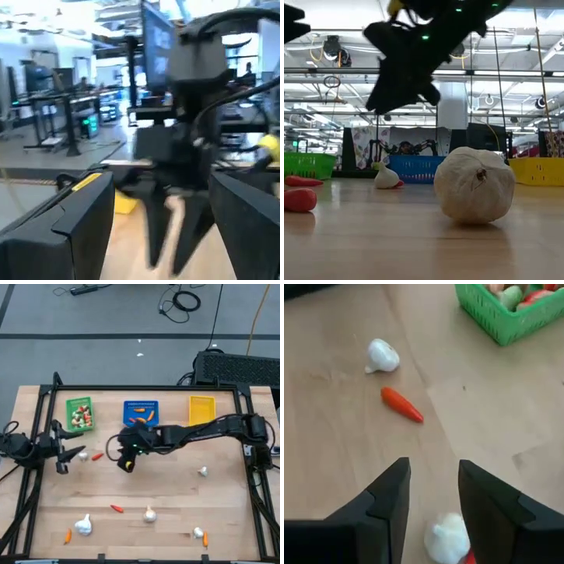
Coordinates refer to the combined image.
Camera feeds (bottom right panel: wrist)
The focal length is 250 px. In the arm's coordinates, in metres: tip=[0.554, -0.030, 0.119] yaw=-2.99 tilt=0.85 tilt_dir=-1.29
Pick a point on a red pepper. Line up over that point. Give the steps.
Red pepper: pixel (401, 404)
Going straight down, the gripper lands at: (445, 511)
Error right in the image ≈ -0.037 m
Error up in the image ≈ 0.100 m
Image right, in the arm's axes = (cos(yaw), sin(yaw)) = (cos(-2.99), sin(-2.99)) = (-0.989, -0.151)
Image up, in the arm's axes = (-sin(yaw), cos(yaw)) = (0.151, -0.989)
Move = error right * image right + error up * image up = -0.037 * (-0.989, -0.151) + 0.100 * (0.151, -0.989) = (0.052, -0.093) m
New position = tip + move = (0.554, -0.030) + (0.052, -0.093) = (0.606, -0.123) m
Length of the move = sqrt(0.052^2 + (-0.093)^2) = 0.107 m
Already lined up (within 0.02 m)? 0.107 >= 0.02, so no
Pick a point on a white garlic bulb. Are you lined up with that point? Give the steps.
White garlic bulb: pixel (382, 355)
Going straight down, the gripper lands at: (445, 511)
Error right in the image ≈ -0.055 m
Error up in the image ≈ 0.149 m
Image right, in the arm's axes = (cos(yaw), sin(yaw)) = (cos(-2.99), sin(-2.99)) = (-0.989, -0.151)
Image up, in the arm's axes = (-sin(yaw), cos(yaw)) = (0.151, -0.989)
Move = error right * image right + error up * image up = -0.055 * (-0.989, -0.151) + 0.149 * (0.151, -0.989) = (0.077, -0.139) m
New position = tip + move = (0.554, -0.030) + (0.077, -0.139) = (0.631, -0.169) m
Length of the move = sqrt(0.077^2 + (-0.139)^2) = 0.159 m
Lined up (within 0.02 m)? 0.159 >= 0.02, so no
